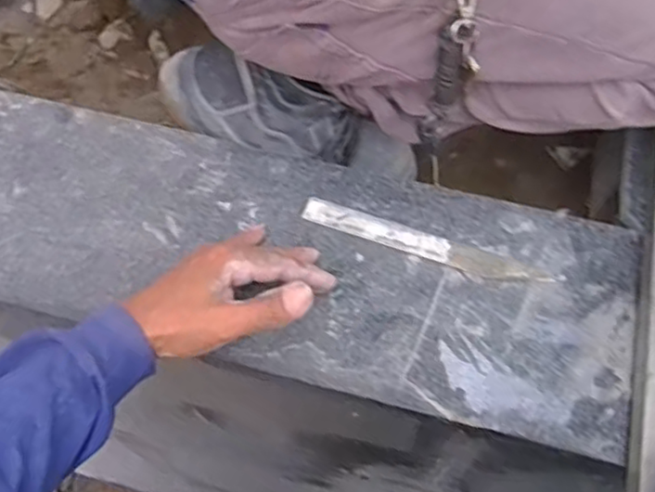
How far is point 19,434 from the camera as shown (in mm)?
410

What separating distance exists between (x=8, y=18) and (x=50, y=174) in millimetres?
368

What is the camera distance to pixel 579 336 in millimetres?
541

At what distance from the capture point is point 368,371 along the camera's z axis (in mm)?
522

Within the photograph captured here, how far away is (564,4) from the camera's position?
19.18 inches

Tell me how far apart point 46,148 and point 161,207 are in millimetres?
136

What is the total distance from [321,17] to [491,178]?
362 mm

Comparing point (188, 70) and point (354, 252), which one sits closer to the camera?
point (354, 252)

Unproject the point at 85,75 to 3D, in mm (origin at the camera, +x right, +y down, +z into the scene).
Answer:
(-296, -208, 812)

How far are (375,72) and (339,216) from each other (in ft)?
0.425

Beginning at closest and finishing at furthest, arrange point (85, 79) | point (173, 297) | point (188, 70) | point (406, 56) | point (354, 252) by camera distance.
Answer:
point (173, 297)
point (406, 56)
point (354, 252)
point (188, 70)
point (85, 79)

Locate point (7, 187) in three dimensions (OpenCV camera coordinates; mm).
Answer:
(-293, -54, 607)

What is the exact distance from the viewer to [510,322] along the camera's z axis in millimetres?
548

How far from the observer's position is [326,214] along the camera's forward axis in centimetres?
59.3

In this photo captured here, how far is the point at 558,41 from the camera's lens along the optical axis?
1.624 ft

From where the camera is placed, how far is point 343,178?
24.35 inches

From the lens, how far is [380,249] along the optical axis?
57.9 centimetres

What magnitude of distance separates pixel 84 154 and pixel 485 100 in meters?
0.372

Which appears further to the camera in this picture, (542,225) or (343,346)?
(542,225)

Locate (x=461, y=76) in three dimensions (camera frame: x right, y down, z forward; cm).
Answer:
(10.3, -13.0, 50.8)

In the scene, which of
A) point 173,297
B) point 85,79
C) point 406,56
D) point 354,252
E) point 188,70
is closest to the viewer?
point 173,297

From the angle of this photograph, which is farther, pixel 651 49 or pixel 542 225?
pixel 542 225

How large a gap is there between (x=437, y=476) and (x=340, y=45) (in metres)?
0.419
